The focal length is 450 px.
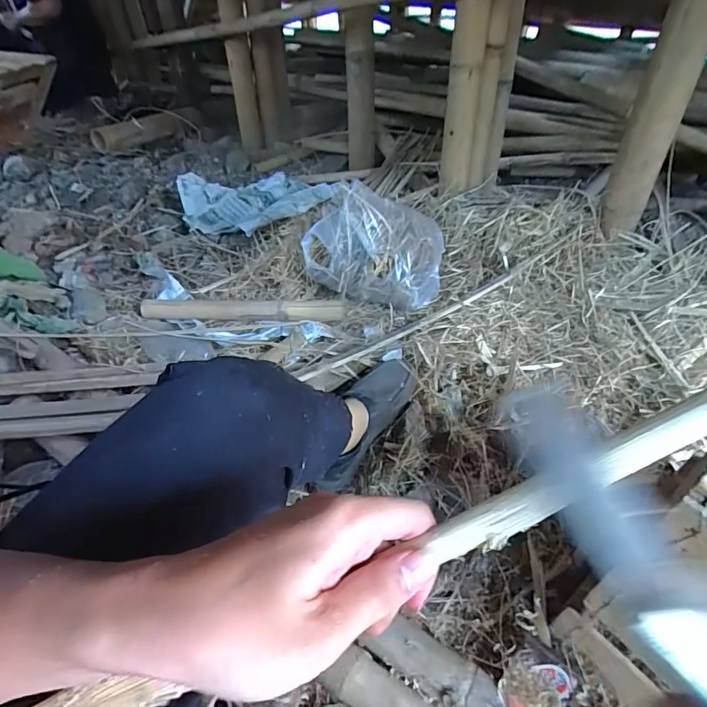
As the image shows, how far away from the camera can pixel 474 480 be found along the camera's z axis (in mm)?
705

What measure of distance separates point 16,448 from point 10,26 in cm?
217.9

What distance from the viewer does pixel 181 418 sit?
29.0cm

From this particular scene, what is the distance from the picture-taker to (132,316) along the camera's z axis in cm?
102.0

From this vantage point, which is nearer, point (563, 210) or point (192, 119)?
point (563, 210)

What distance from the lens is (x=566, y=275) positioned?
1.04m

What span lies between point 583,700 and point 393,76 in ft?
8.13

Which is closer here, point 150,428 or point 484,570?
point 150,428

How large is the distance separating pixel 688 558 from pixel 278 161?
172.9 centimetres

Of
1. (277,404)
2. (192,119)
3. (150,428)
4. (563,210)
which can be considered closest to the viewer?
(150,428)

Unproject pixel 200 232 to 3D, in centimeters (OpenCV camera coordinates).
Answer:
(-44.7, -35.5, 132.5)

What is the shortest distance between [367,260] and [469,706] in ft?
2.44

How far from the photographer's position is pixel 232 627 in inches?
6.39

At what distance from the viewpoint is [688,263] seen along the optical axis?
0.99m

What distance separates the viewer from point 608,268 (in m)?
1.04

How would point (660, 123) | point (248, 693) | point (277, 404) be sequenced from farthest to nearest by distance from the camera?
point (660, 123)
point (277, 404)
point (248, 693)

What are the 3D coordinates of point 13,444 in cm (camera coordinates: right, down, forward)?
(-53.9, 14.4, 71.7)

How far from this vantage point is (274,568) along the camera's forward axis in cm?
17.3

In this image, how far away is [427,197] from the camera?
1.35m

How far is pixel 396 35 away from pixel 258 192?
4.771 ft

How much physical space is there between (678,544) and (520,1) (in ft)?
4.04

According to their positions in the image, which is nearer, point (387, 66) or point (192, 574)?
point (192, 574)

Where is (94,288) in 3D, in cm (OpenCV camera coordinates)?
(-62.5, -15.8, 109.4)
